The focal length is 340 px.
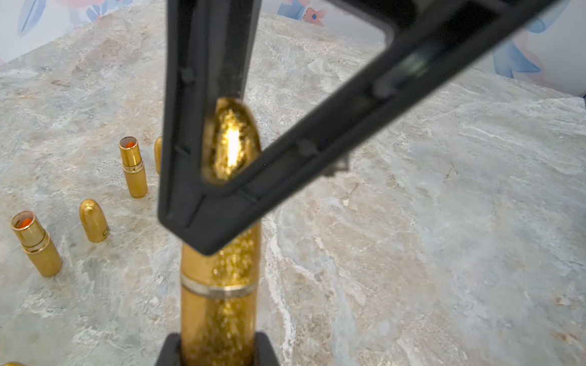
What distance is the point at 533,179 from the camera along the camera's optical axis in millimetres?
406

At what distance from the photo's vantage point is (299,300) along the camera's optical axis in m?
0.275

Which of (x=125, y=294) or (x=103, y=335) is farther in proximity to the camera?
(x=125, y=294)

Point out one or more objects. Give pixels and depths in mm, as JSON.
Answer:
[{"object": "lipstick", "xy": [218, 318], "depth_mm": 78}]

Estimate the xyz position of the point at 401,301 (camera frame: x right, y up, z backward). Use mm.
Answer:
(77, -83, -291)

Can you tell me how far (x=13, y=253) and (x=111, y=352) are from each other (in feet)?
0.404

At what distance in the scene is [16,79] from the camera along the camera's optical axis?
385mm

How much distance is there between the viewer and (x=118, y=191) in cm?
30.7

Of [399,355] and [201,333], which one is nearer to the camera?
[201,333]

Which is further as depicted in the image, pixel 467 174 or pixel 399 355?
pixel 467 174

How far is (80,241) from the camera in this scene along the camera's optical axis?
0.874ft

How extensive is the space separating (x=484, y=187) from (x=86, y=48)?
0.539 metres

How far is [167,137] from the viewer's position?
0.063 metres

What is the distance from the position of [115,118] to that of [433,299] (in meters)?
0.359

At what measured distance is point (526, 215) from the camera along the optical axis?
0.372 meters

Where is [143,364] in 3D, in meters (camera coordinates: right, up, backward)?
(-0.102, -0.115, -0.223)

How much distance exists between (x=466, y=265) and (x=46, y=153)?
0.412 meters

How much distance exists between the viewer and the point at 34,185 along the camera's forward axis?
0.292 meters
